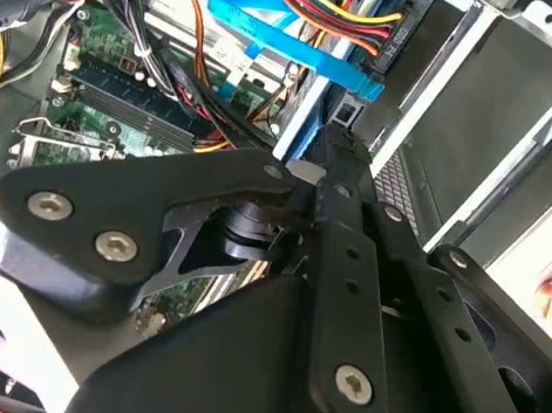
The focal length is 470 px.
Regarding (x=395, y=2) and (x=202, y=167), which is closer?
(x=202, y=167)

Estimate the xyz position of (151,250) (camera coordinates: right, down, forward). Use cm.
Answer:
(-2.0, 0.7, 7.5)

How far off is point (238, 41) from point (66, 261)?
0.955 feet

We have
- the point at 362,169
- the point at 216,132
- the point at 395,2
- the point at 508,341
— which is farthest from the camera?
the point at 216,132

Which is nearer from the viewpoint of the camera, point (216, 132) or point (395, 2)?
point (395, 2)

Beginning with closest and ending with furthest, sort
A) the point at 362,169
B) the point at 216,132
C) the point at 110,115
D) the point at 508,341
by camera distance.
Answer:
the point at 508,341 < the point at 362,169 < the point at 216,132 < the point at 110,115

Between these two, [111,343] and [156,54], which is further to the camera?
[156,54]

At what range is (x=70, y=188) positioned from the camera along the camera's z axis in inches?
3.08

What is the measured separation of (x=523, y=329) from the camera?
98mm

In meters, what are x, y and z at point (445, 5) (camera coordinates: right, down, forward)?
(0.062, -0.073, 0.161)

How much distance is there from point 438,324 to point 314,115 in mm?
129

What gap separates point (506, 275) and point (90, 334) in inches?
16.98

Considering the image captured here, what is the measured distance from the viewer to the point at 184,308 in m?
0.446

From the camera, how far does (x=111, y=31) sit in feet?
1.043

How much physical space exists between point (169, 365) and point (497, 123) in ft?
0.731

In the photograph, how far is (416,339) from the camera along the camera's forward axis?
3.40 inches

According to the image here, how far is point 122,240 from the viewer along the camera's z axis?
74 mm

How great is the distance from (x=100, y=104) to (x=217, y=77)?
0.293 ft

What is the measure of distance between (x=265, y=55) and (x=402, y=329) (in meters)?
0.269

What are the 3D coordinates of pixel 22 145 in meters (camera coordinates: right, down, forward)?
(-0.183, -0.045, 0.346)

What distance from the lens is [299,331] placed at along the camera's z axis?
0.245ft

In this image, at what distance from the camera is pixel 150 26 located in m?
0.324

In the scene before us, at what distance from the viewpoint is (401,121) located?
187 millimetres
